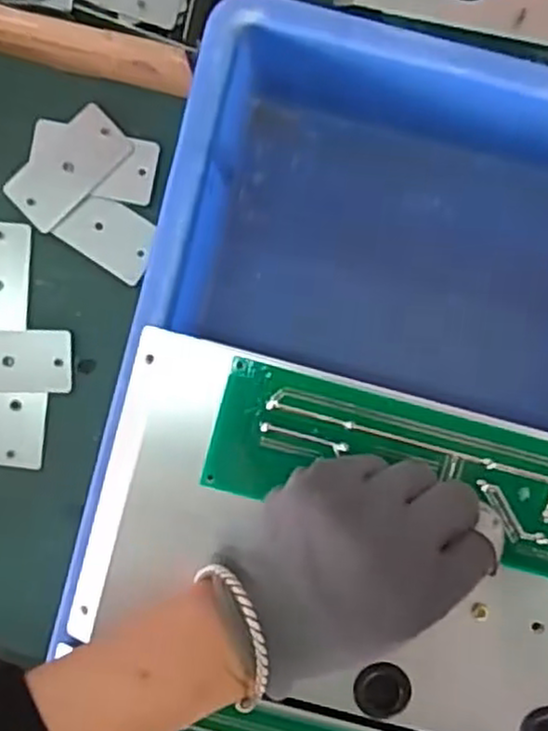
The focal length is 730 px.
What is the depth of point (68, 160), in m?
0.40
